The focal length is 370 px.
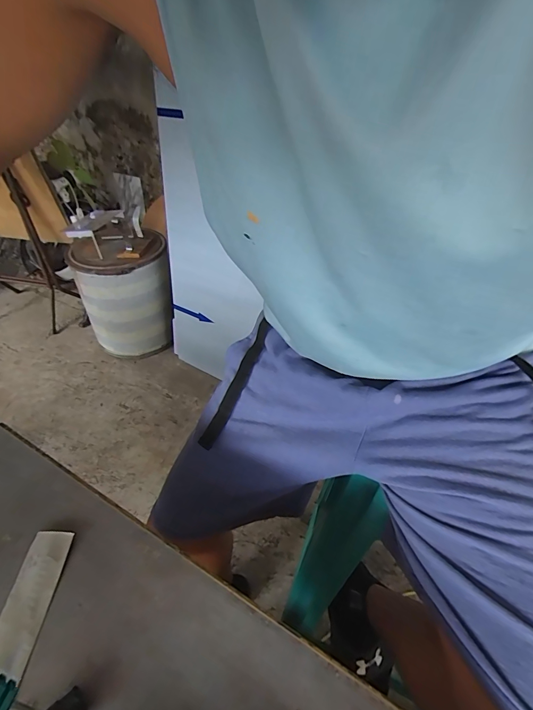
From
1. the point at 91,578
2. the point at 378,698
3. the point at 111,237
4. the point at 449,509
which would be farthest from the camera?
the point at 111,237

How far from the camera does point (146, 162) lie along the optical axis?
2.076m

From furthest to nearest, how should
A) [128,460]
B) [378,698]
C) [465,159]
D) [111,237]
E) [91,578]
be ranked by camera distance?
[111,237]
[128,460]
[91,578]
[378,698]
[465,159]

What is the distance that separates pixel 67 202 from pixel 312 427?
72.33 inches

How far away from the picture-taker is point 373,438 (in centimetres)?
41.9

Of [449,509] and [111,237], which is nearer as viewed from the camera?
[449,509]

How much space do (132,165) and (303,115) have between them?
2313 millimetres

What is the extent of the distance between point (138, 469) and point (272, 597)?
1.969 ft

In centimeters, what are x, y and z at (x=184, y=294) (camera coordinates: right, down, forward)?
(-33.4, -24.3, 147.4)

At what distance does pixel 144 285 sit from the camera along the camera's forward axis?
1.532 meters

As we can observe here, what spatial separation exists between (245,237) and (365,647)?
30.03 inches

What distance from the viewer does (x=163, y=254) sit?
154.6 centimetres

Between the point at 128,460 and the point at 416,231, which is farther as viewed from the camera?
the point at 128,460

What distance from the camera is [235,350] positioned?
54.9cm

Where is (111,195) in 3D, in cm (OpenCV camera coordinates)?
(-105.5, -108.2, 245.5)

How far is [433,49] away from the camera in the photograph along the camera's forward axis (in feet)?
0.536

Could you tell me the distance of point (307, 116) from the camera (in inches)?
7.83

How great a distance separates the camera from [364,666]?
2.187 feet

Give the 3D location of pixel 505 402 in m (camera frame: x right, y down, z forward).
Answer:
(0.240, 0.048, 0.380)

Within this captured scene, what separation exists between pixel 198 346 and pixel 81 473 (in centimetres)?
65.9

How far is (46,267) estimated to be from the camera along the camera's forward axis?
6.191 feet

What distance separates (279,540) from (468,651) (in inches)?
33.29
